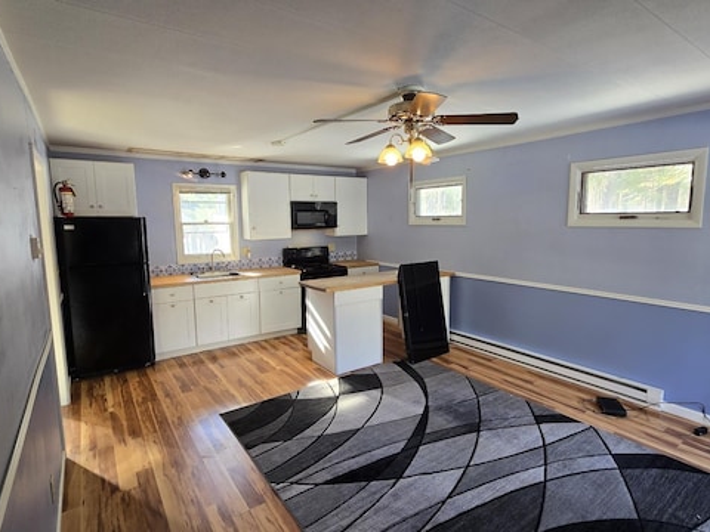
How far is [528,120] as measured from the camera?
3.22 m

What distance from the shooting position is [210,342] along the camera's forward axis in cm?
456

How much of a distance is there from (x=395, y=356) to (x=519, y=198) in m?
2.15

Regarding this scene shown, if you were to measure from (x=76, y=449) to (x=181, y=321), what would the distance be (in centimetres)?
179

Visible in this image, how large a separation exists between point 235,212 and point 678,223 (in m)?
4.60

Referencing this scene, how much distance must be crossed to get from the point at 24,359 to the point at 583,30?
105 inches

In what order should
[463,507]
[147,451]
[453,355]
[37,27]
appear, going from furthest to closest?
[453,355]
[147,451]
[463,507]
[37,27]

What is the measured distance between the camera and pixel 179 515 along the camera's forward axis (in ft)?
6.81

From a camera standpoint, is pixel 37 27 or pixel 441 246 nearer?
pixel 37 27

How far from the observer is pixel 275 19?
61.2 inches

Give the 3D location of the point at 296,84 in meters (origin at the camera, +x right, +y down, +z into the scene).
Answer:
(-0.35, -1.07, 2.28)

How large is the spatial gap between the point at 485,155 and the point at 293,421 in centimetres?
334

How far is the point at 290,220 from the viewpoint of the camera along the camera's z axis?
17.6 ft

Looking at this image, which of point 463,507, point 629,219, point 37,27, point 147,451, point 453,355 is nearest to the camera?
point 37,27

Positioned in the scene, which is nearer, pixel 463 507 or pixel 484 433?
pixel 463 507

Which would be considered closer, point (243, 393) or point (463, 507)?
point (463, 507)

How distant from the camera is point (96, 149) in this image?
4.15 m

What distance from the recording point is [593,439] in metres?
2.67

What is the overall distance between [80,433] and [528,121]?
14.1ft

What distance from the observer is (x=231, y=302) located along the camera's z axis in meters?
4.64

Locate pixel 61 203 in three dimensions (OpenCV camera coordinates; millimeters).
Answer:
(-2802, -598, 3702)

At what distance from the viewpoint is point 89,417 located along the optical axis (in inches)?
121

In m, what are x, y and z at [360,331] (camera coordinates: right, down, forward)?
(0.05, 0.67, 3.95)
